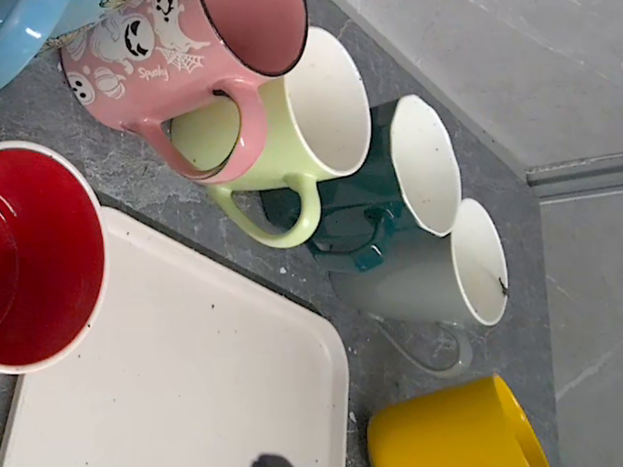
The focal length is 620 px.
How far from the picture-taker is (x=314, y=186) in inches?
14.55

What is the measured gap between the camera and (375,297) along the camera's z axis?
51.4 centimetres

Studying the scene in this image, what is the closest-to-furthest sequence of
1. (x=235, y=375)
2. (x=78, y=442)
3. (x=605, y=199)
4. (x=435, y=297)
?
1. (x=78, y=442)
2. (x=235, y=375)
3. (x=435, y=297)
4. (x=605, y=199)

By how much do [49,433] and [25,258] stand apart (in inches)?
3.43

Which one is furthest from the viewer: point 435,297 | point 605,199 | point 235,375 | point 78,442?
point 605,199

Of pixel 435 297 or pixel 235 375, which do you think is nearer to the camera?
pixel 235 375

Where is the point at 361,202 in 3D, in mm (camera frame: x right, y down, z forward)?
(26, -19, 425)

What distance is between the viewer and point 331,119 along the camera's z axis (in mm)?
410

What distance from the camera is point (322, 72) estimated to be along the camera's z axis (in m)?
0.408

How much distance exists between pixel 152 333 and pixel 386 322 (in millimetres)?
263

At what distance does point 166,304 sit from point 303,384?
13.6 centimetres

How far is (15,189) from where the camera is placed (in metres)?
0.261

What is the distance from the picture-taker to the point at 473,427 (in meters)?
0.490

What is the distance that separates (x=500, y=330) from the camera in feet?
2.551

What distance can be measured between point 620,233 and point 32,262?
0.797m

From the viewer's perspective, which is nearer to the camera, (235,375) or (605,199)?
(235,375)

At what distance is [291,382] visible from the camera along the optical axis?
1.550 ft

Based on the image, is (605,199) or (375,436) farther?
(605,199)

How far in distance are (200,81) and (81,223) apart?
93 mm

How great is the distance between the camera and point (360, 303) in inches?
20.83

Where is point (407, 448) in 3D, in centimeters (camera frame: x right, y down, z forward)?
(5.6, 13.7, 50.2)

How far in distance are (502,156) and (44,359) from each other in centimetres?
73.9

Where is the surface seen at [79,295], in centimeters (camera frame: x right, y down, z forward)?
(-9.9, 2.7, 26.0)
